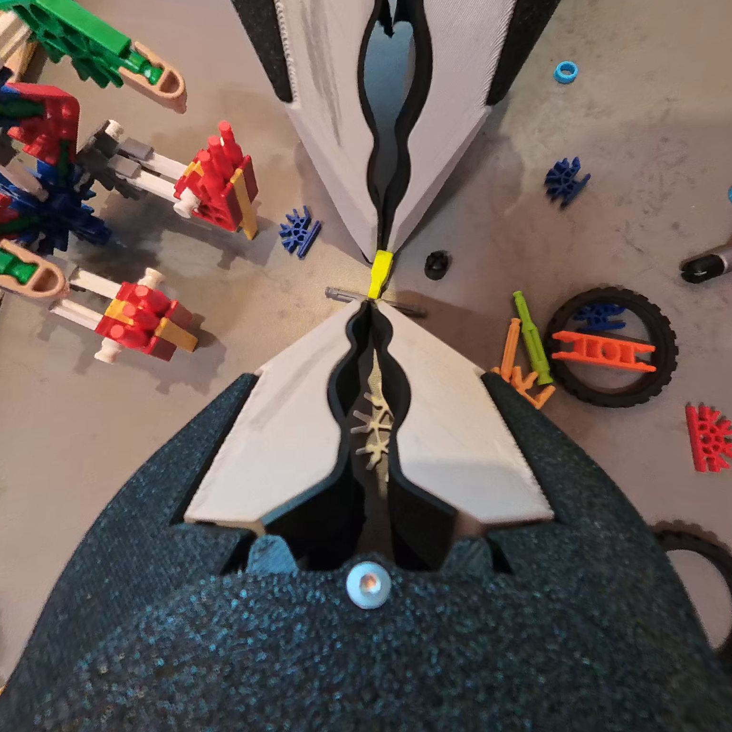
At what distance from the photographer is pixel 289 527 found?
0.068 metres

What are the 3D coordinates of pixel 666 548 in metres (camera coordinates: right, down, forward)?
(0.100, 0.060, 0.129)

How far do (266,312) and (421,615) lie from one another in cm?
12.8

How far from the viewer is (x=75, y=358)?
15.9cm

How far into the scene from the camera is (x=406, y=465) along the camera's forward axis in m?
0.073

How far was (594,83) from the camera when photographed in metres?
0.161

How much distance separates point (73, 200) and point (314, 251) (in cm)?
9.4

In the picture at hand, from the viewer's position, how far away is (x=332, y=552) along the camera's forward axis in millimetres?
141

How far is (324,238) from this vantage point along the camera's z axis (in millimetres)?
160

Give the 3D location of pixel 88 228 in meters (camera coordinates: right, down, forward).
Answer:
(-0.103, -0.052, 0.143)

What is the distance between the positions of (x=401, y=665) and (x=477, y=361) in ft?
0.377

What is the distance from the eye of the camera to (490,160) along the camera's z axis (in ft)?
0.524

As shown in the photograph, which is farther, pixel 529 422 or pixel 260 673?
pixel 529 422

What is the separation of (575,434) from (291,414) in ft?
0.363

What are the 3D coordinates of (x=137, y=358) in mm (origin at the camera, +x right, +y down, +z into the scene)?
(-92, -4, 158)

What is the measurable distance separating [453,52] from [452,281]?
0.252ft

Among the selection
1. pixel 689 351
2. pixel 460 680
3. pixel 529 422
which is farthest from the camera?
pixel 689 351

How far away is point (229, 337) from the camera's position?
156mm

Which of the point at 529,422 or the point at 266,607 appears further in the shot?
the point at 529,422

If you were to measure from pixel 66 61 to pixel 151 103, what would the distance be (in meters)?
0.053

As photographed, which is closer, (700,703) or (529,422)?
(700,703)

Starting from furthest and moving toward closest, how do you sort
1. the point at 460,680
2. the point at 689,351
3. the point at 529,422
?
the point at 689,351, the point at 529,422, the point at 460,680

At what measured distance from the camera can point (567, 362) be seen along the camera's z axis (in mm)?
145
